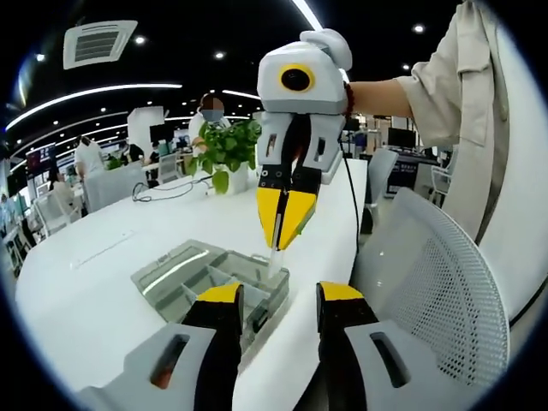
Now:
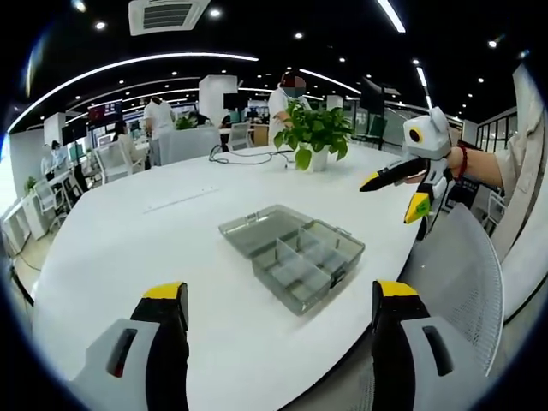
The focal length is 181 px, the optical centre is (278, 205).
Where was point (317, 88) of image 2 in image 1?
[242, 107]
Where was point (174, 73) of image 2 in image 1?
[103, 109]
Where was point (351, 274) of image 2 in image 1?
[282, 308]
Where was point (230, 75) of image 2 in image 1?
[156, 106]
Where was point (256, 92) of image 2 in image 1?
[183, 120]
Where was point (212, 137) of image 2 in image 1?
[137, 175]
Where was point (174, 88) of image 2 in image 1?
[104, 126]
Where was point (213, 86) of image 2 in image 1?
[141, 120]
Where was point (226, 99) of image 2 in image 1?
[152, 132]
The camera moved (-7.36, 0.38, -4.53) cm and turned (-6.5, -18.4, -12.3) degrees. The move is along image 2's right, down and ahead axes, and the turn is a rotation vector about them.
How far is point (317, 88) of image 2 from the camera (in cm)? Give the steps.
Same point in image 1: (242, 107)
Lens distortion: too large to triangulate
Estimated depth ≈ 505.1 cm
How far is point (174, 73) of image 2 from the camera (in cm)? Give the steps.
Same point in image 1: (103, 109)
Lens distortion: too large to triangulate
Estimated depth ≈ 359.0 cm
